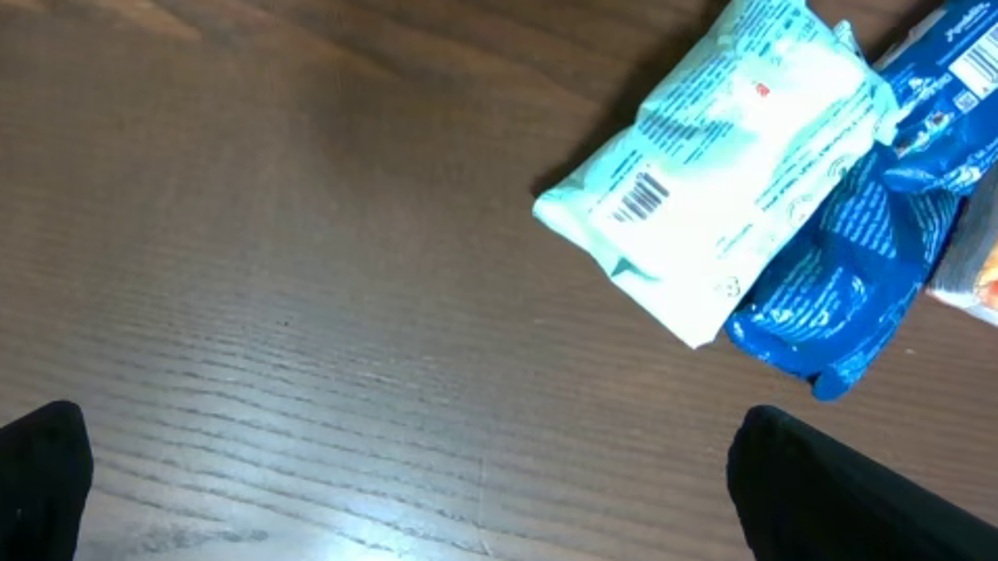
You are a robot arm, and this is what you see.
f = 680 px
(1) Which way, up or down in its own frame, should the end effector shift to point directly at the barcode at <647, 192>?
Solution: Move down.
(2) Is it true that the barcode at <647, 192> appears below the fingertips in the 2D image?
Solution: No.
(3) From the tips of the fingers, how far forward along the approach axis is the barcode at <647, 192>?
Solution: I'd say 14.7 centimetres.
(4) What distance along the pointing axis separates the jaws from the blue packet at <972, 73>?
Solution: I'd say 16.6 centimetres.
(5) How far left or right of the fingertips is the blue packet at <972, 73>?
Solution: Close to 20.3 centimetres right.
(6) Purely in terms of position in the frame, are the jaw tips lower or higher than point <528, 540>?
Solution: In the frame, the jaw tips appear higher than point <528, 540>.
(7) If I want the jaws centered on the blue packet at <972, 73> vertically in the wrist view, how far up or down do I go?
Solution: Around 0.8 centimetres up, I think.
